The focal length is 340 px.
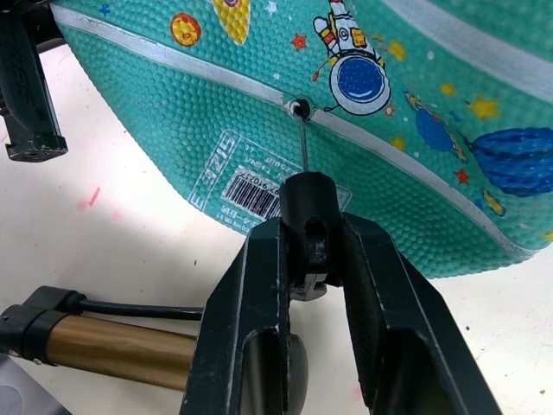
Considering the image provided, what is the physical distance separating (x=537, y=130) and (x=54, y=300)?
0.885 ft

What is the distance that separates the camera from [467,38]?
0.206 ft

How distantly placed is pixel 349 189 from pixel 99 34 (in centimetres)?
10.1

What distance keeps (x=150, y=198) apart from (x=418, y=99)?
0.191m

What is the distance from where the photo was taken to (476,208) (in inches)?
3.62

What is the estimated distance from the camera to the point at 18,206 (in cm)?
26.0

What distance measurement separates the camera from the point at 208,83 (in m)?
0.121

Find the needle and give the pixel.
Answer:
(302, 143)

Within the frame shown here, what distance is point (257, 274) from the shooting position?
7.1cm

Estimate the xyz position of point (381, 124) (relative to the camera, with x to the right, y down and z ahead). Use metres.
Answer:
(0.035, -0.026, 0.110)

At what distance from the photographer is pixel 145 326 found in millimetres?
222

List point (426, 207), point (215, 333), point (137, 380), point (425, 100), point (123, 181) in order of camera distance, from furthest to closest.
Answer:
1. point (123, 181)
2. point (137, 380)
3. point (426, 207)
4. point (425, 100)
5. point (215, 333)

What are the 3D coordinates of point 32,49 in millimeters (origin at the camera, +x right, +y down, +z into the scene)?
(-78, -50, 108)

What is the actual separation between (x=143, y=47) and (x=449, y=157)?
0.103 meters

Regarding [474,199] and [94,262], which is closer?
[474,199]

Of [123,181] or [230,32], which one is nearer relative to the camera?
[230,32]

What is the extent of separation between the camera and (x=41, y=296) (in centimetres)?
23.1

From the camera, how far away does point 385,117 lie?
0.107 meters
